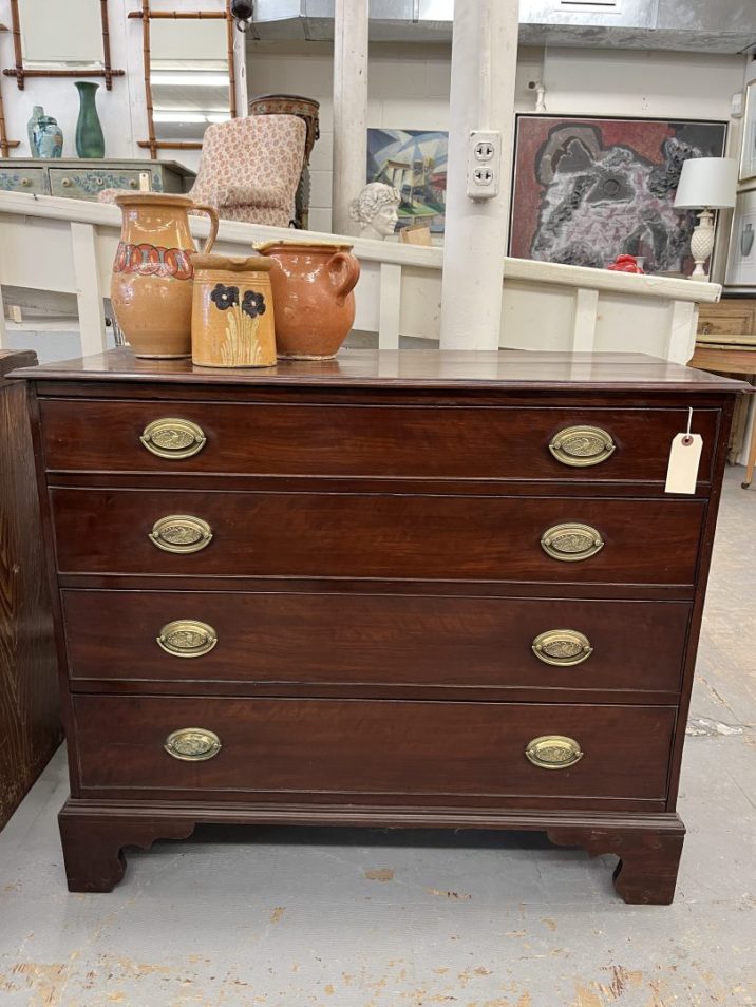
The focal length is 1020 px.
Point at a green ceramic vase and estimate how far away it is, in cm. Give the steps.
Location: (89, 122)
Endpoints: (86, 80), (91, 156)
Span in the image = √((91 − 86)² + (156 − 80)²) = 76 px
Physical span ≈ 35.2 cm
Depth = focal length × physical span / span in the image = 1020 × 35.2 / 76 = 472.4 cm
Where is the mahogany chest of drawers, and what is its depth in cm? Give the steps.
Location: (376, 593)
Endpoints: (54, 593), (703, 593)
Span in the image = 703 − 54 = 649 px
Physical span ≈ 100.0 cm
Depth = focal length × physical span / span in the image = 1020 × 100.0 / 649 = 157.2 cm
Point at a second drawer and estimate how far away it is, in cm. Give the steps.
Location: (373, 536)
Endpoints: (56, 531), (695, 542)
Span in the image = √((695 − 56)² + (542 − 531)²) = 639 px
Physical span ≈ 96.3 cm
Depth = focal length × physical span / span in the image = 1020 × 96.3 / 639 = 153.7 cm
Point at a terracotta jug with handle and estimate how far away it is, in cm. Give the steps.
Location: (156, 272)
Endpoints: (154, 355), (158, 192)
Span in the image = √((158 − 154)² + (355 − 192)²) = 163 px
Physical span ≈ 25.2 cm
Depth = focal length × physical span / span in the image = 1020 × 25.2 / 163 = 157.7 cm
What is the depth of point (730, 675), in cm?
244.0
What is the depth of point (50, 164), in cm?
449.9
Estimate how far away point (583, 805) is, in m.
1.668
